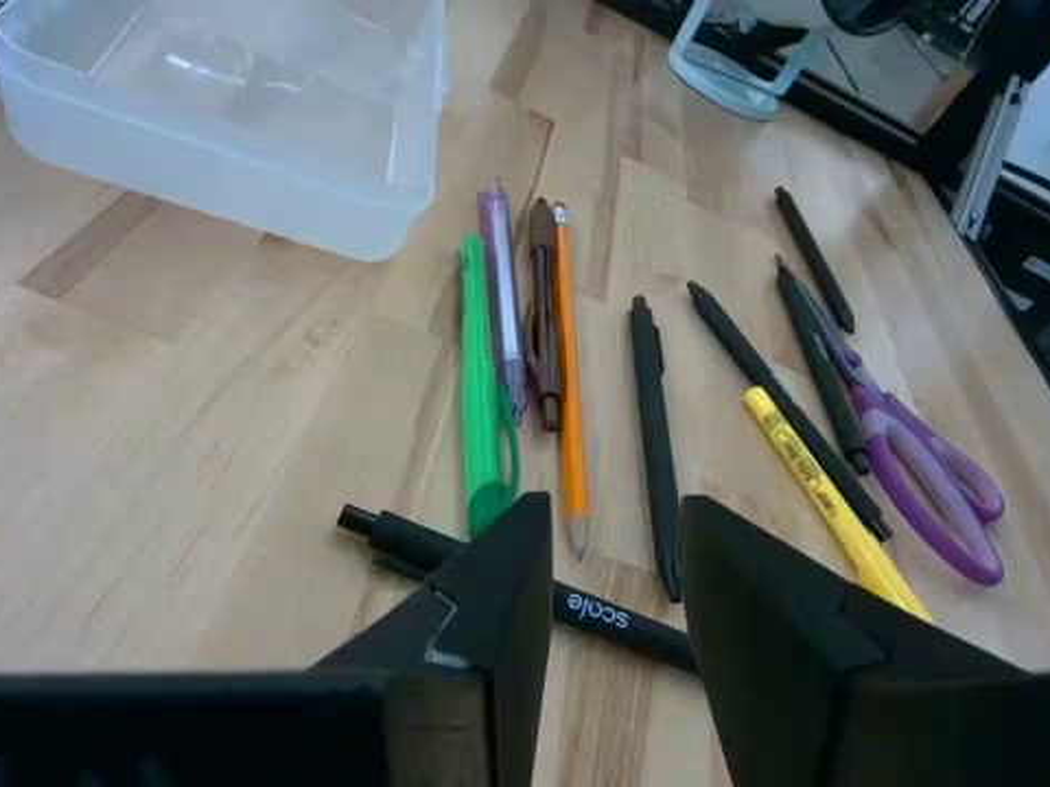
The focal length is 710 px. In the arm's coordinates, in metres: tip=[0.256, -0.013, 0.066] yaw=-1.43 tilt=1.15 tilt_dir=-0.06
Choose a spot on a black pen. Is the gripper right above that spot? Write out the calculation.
Black pen: at (661, 479)
Where the gripper would land: (429, 737)
Error right in the picture ≈ 0.071 m
Error up in the picture ≈ 0.094 m
Picture right, in the arm's axes = (cos(yaw), sin(yaw)) = (cos(-1.43), sin(-1.43)) = (0.140, -0.990)
Picture up, in the arm's axes = (-sin(yaw), cos(yaw)) = (0.990, 0.140)
Move = error right × picture right + error up × picture up = 0.071 × (0.140, -0.990) + 0.094 × (0.990, 0.140) = (0.103, -0.057) m
New position = tip + move = (0.256, -0.013) + (0.103, -0.057) = (0.359, -0.070) m
Length of the move = √(0.103² + (-0.057)²) = 0.118 m
Lined up (within 0.02 m)? 0.118 ≥ 0.02, so no
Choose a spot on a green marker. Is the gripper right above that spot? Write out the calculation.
Green marker: at (486, 401)
Where the gripper would land: (429, 737)
Error right in the picture ≈ 0.003 m
Error up in the picture ≈ 0.109 m
Picture right, in the arm's axes = (cos(yaw), sin(yaw)) = (cos(-1.43), sin(-1.43)) = (0.140, -0.990)
Picture up, in the arm's axes = (-sin(yaw), cos(yaw)) = (0.990, 0.140)
Move = error right × picture right + error up × picture up = 0.003 × (0.140, -0.990) + 0.109 × (0.990, 0.140) = (0.108, 0.012) m
New position = tip + move = (0.256, -0.013) + (0.108, 0.012) = (0.364, -0.001) m
Length of the move = √(0.108² + 0.012²) = 0.109 m
Lined up (within 0.02 m)? 0.109 ≥ 0.02, so no
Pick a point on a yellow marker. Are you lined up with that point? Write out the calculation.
Yellow marker: at (856, 538)
Where the gripper would land: (429, 737)
Error right in the picture ≈ 0.162 m
Error up in the picture ≈ 0.094 m
Picture right, in the arm's axes = (cos(yaw), sin(yaw)) = (cos(-1.43), sin(-1.43)) = (0.140, -0.990)
Picture up, in the arm's axes = (-sin(yaw), cos(yaw)) = (0.990, 0.140)
Move = error right × picture right + error up × picture up = 0.162 × (0.140, -0.990) + 0.094 × (0.990, 0.140) = (0.116, -0.147) m
New position = tip + move = (0.256, -0.013) + (0.116, -0.147) = (0.372, -0.160) m
Length of the move = √(0.116² + (-0.147)²) = 0.187 m
Lined up (within 0.02 m)? 0.187 ≥ 0.02, so no
